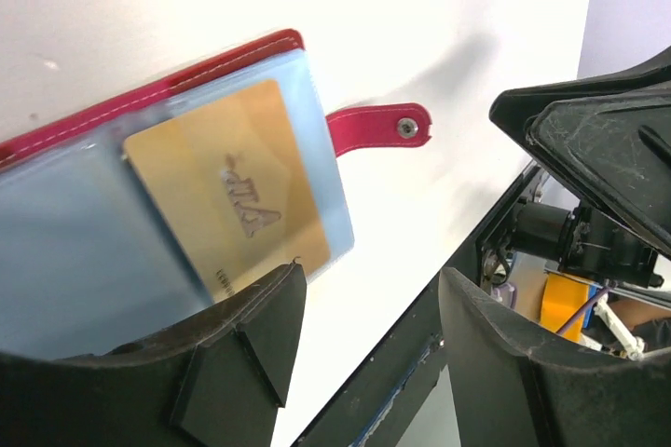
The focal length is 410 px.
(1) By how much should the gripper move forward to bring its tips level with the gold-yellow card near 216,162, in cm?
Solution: 2.1cm
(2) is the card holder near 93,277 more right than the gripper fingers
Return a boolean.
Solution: false
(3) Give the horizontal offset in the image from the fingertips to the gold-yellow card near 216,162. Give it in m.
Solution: left: 0.052m
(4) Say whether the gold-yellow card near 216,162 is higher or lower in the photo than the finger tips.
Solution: higher
